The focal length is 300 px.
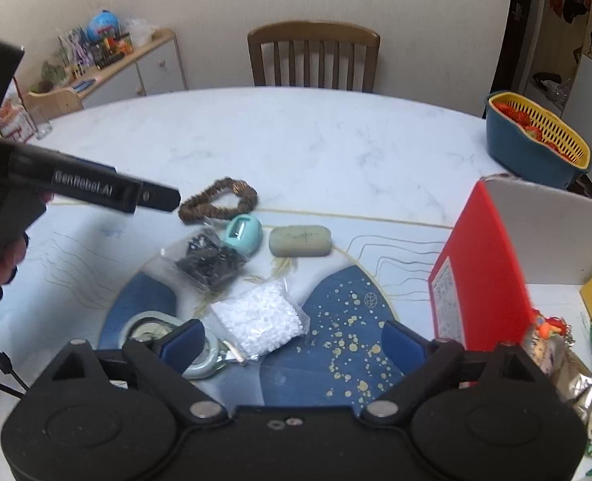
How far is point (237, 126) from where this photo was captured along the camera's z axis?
1.308 feet

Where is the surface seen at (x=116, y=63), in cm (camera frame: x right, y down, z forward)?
(-58.8, -59.3, 72.6)

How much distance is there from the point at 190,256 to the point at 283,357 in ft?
0.349

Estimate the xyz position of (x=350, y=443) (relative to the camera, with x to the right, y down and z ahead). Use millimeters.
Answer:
(10, 38, 45)

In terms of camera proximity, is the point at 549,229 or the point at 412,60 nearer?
the point at 549,229

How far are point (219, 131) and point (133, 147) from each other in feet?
0.451

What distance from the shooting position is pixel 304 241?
0.246m

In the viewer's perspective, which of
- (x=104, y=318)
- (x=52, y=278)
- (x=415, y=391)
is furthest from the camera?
(x=52, y=278)

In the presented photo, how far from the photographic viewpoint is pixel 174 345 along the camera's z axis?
9.4cm

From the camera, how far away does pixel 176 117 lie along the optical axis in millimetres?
436

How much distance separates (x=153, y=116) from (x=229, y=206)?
0.302m

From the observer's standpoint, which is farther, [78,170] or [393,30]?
[393,30]

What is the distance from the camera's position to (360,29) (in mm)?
809

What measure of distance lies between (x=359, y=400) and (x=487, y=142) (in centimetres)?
38.2

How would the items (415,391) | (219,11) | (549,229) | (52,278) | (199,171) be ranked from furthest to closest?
(219,11) → (199,171) → (52,278) → (549,229) → (415,391)

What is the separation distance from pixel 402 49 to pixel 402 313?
3.592 feet

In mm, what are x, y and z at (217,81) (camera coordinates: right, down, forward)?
(-329, -671, 1099)

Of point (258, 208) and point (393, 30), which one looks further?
point (393, 30)

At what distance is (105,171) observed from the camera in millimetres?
148

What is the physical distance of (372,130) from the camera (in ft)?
1.256

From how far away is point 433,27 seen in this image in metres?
0.813

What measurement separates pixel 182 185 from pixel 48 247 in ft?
0.632

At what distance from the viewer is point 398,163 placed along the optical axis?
1.101 feet
